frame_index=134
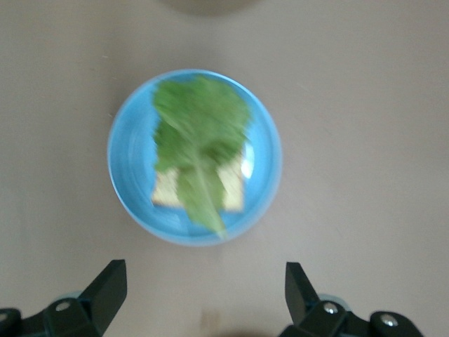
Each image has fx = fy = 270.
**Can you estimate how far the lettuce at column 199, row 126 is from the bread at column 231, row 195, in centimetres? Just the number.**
8.9

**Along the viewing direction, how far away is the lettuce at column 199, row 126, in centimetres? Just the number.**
30.2

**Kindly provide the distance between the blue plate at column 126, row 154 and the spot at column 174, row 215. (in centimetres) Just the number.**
9.3

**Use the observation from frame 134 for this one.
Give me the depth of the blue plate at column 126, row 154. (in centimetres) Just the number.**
32.5

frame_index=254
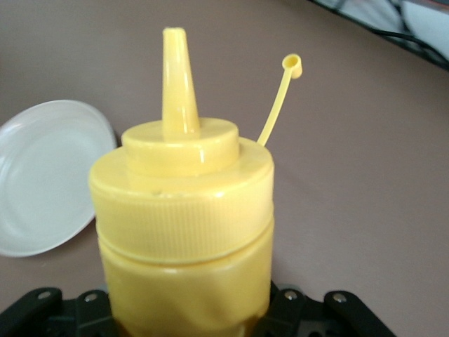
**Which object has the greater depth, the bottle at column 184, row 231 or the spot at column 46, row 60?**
spot at column 46, row 60

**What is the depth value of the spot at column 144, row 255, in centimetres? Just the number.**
6.7

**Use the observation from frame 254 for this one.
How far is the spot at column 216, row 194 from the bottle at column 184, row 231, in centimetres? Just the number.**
1.2

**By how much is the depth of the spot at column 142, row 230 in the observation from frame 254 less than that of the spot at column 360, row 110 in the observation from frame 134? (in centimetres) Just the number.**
27.3

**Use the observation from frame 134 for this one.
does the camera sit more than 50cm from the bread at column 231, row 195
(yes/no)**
no

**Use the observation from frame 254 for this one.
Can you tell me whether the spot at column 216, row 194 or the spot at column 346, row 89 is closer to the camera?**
spot at column 216, row 194

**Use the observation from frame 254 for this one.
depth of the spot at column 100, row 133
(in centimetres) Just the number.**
34.6

